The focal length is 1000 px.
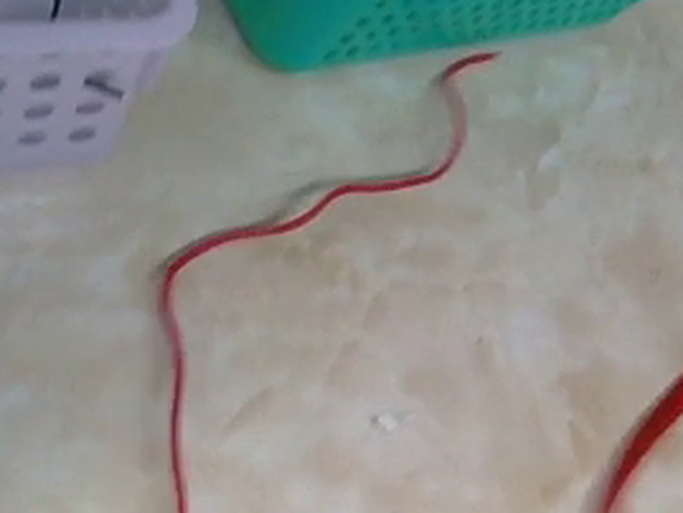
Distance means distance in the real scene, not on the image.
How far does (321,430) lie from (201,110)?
127mm

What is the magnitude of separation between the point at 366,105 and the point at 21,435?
187 millimetres

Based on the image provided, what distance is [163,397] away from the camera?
31.5 centimetres

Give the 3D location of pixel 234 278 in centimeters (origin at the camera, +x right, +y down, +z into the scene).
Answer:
(-3.5, 0.8, 34.5)

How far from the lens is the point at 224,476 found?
0.308m

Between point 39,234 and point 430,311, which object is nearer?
point 39,234

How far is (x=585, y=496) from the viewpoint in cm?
35.1

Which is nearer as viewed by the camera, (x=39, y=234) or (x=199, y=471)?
(x=199, y=471)

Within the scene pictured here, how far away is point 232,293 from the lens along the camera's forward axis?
1.120 feet

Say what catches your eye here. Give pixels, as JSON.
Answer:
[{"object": "red cable", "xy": [179, 374]}]

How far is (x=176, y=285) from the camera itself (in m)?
0.335

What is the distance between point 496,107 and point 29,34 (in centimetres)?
22.2

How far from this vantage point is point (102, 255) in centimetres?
33.2

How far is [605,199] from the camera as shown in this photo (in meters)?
0.430

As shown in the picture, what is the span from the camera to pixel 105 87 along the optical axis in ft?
0.988

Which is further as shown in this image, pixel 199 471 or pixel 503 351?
pixel 503 351

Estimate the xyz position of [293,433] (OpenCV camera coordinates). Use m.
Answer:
(-0.015, 0.057, 0.324)

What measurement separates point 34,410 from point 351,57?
0.180m
